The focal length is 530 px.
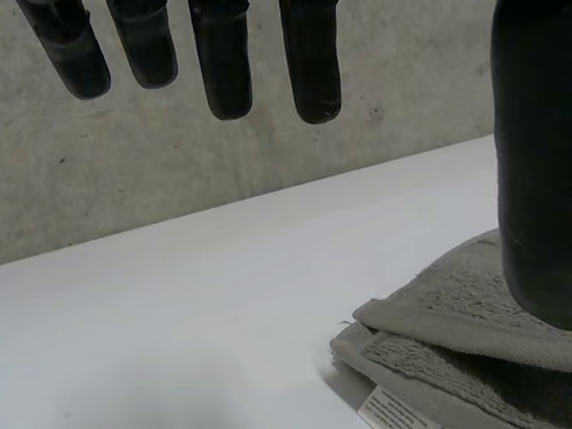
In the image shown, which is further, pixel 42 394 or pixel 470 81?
pixel 470 81

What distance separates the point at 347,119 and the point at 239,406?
54.8 centimetres

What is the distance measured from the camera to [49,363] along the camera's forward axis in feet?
1.13

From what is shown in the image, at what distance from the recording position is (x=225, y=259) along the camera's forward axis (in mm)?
491

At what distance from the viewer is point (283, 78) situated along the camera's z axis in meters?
0.70

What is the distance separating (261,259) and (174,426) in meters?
0.23

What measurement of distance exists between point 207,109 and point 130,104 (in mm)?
92

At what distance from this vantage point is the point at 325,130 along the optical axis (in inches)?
29.24

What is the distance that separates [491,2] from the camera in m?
0.81

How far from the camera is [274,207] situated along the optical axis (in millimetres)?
652

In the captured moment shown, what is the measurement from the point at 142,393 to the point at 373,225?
11.56 inches

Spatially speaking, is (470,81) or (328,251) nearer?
(328,251)

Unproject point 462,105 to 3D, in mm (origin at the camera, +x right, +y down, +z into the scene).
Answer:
(277, -170, 824)

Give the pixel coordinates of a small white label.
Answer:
(401, 425)

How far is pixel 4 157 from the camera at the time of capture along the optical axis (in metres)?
0.60

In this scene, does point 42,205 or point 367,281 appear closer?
point 367,281

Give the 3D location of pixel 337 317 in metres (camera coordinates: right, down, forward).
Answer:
(0.034, 0.068, 0.343)

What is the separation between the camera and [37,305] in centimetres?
44.9
